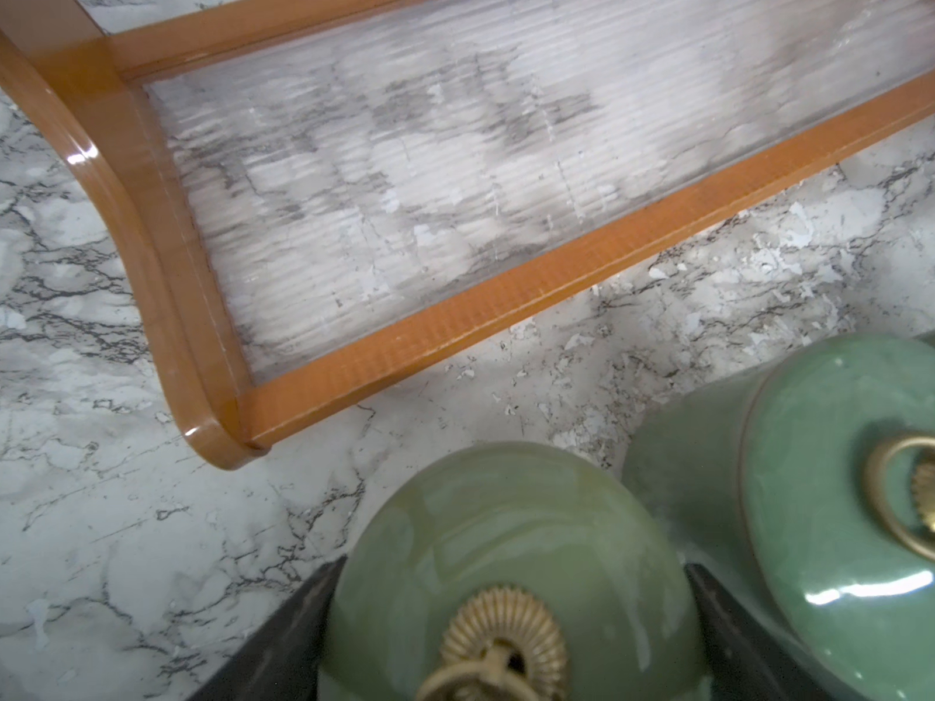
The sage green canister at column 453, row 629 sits 3.1 centimeters from the gripper's fingertips.
